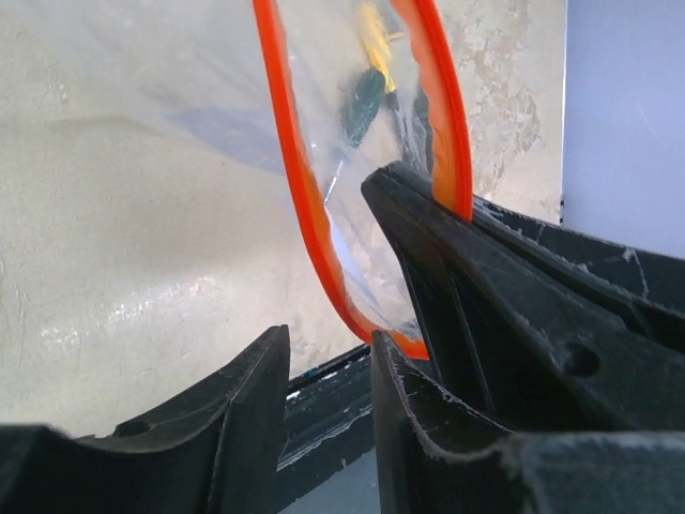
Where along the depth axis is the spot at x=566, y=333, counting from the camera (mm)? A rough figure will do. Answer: Roughly 101 mm
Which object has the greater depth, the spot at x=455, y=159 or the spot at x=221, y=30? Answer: The spot at x=221, y=30
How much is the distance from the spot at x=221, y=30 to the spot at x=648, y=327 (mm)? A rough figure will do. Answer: Roughly 340 mm
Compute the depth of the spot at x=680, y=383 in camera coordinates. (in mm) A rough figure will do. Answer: Roughly 86 mm
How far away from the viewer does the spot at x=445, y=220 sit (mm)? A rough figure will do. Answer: Roughly 125 mm
